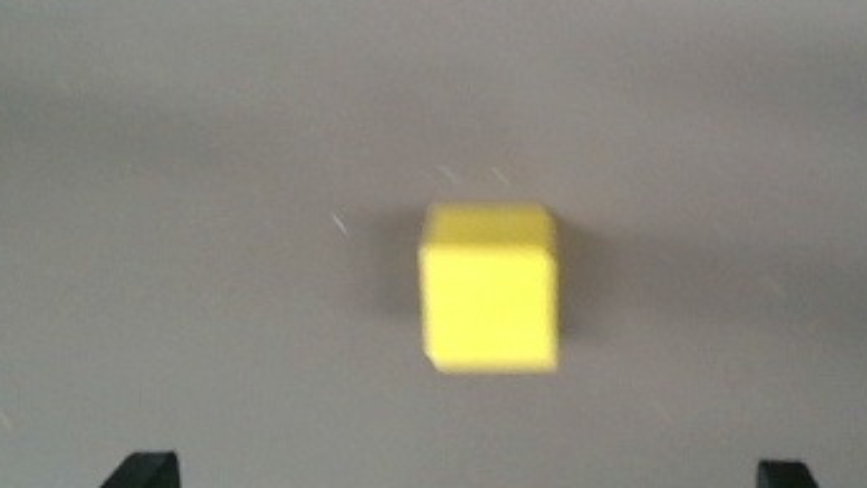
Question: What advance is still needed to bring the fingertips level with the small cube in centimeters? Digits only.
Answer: 21.4

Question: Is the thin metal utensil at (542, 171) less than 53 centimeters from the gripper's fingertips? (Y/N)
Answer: Not in view.

